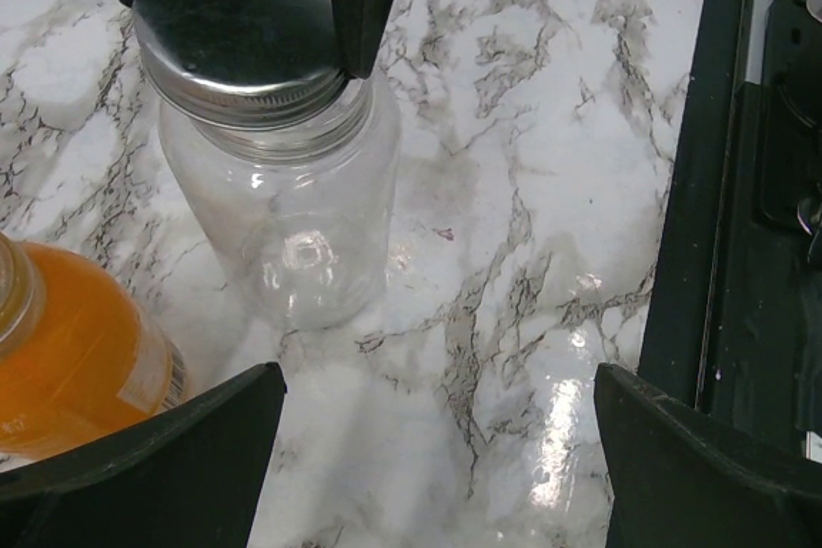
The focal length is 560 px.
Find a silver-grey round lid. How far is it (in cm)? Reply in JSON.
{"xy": [236, 36], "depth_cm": 13.2}
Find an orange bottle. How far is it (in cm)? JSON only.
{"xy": [90, 366], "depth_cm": 16.4}
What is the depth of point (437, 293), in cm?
27.0
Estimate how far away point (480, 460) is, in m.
0.241
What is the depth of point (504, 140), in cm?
31.2
